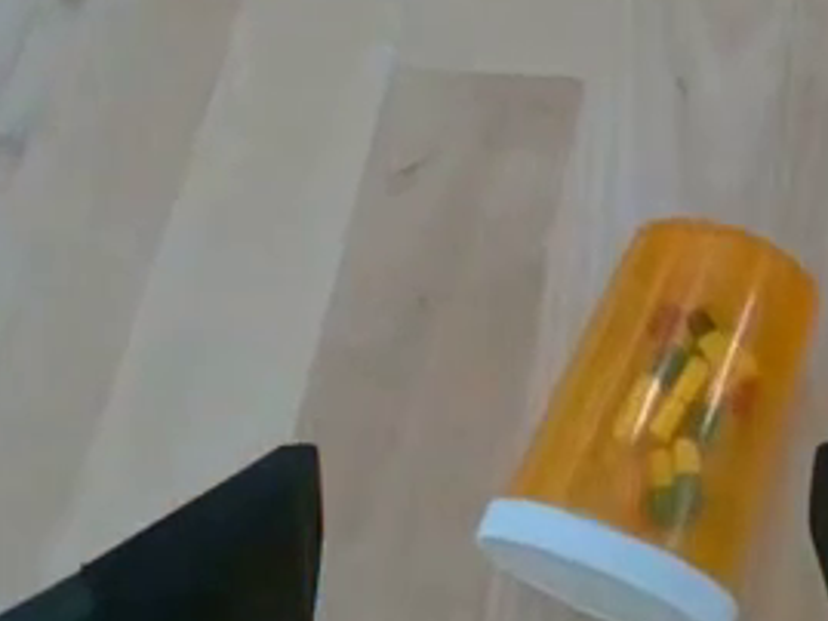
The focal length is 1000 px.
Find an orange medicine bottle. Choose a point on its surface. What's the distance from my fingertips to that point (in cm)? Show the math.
Where the fingertips would meet: at (574, 494), depth: about 11.0 cm
Orange medicine bottle: at (660, 422), depth: about 17.0 cm
Ahead = object depth - fingertip depth = 17.0 - 11.0 = 6.0 cm
Right of the fingertips: about 2.0 cm
Down from the fingertips: about -0.2 cm
Total distance = sqrt(ahead^2 + right^2 + down^2) = sqrt(6.0^2 + 2.0^2 + (-0.2)^2) = 6.3 cm
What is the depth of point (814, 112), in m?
0.22
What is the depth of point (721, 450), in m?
0.17
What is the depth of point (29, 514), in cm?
21.6
